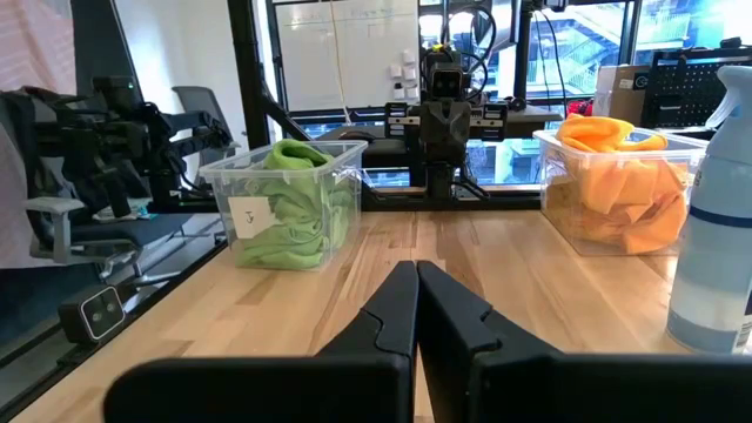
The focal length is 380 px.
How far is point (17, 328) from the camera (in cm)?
170.6
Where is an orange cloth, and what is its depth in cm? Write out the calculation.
Position in the image: (632, 201)
Endpoints: (619, 244), (623, 121)
Apparent span = √((623 - 619)² + (244 - 121)²) = 123 px
True span ≈ 17.0 cm
Depth = focal length · true span / apparent span = 380 · 17.0 / 123 = 52.5 cm
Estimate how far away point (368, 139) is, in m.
1.212
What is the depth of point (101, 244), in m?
1.640
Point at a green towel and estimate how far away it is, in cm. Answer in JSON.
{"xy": [311, 205], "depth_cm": 52.5}
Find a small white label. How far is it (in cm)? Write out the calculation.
Position in the image: (254, 219)
Endpoints: (248, 197), (258, 233)
Apparent span = √((258 - 248)² + (233 - 197)²) = 37 px
True span ≈ 5.6 cm
Depth = focal length · true span / apparent span = 380 · 5.6 / 37 = 57.5 cm
